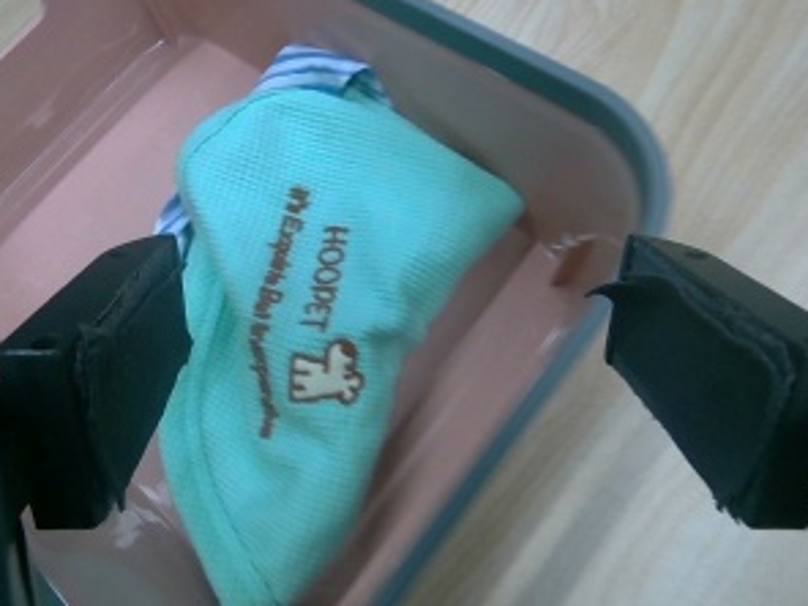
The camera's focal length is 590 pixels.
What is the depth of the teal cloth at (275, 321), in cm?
21.1
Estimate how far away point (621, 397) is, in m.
0.21
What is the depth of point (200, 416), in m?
0.21
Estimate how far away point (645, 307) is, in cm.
9.4
